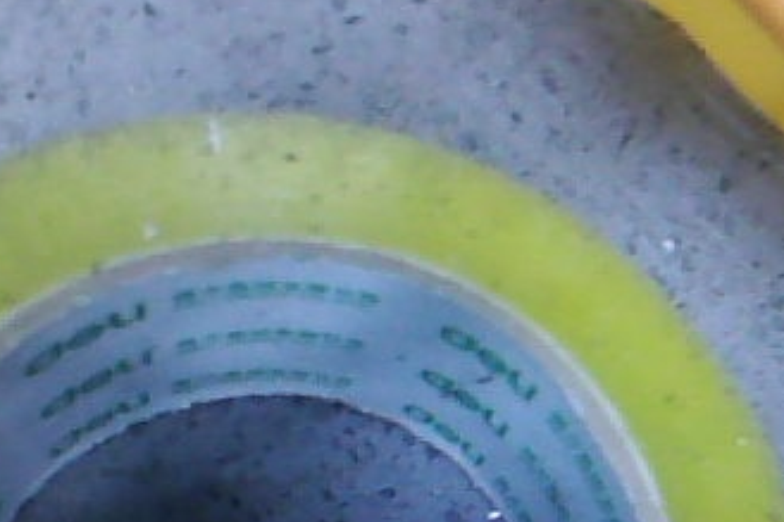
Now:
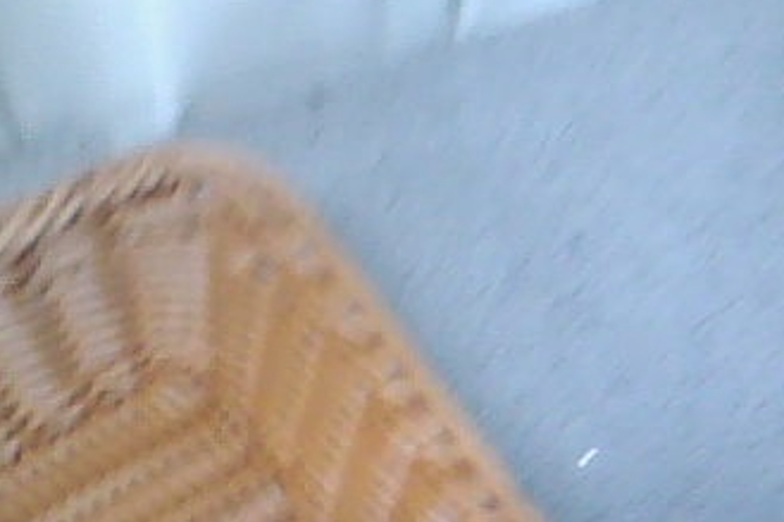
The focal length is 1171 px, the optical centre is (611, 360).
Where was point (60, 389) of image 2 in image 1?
out of view
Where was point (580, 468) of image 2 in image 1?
out of view
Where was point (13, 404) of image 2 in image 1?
out of view
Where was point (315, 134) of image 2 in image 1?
out of view
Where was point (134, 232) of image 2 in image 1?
out of view
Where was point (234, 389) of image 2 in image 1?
out of view
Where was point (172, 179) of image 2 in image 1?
out of view
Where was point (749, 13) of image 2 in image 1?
out of view
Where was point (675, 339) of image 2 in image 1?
out of view
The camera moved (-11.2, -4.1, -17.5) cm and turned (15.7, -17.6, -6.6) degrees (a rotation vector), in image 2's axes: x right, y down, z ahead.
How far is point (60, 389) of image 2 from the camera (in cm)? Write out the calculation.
Same point in image 1: out of view, so can't triangulate
Depth: about 33.6 cm
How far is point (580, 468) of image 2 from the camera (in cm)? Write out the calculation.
Same point in image 1: out of view, so can't triangulate
Depth: about 36.1 cm
